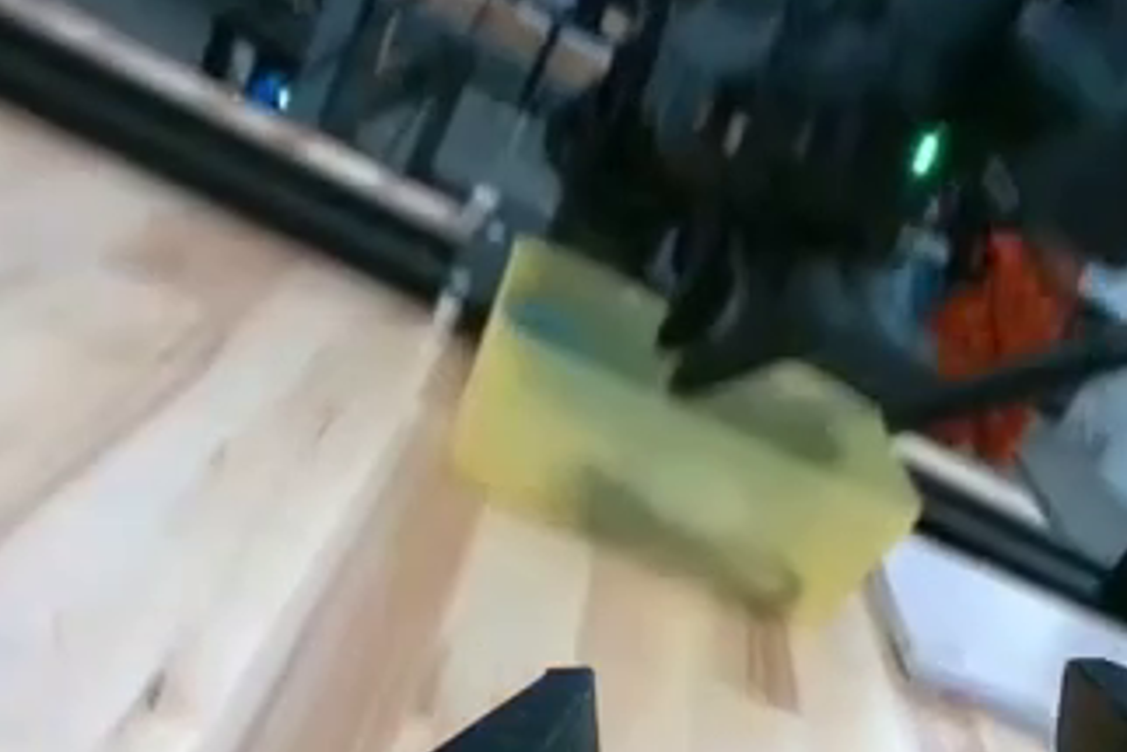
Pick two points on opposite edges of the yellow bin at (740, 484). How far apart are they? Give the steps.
Actual size ≈ 17.7 cm
Edge pixels: (481, 349), (886, 548)
Size in the image = √((886 − 481)² + (548 − 349)²) = 451 px
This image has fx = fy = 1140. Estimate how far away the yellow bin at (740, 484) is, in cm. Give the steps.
Depth = focal length × actual size ÷ size in the image = 1140 × 17.7 ÷ 451 = 44.7 cm
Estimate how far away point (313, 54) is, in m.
1.71
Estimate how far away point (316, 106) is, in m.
1.76
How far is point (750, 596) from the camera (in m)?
0.47
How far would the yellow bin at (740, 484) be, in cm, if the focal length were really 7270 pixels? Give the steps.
Depth = focal length × actual size ÷ size in the image = 7270 × 17.7 ÷ 451 = 285.3 cm
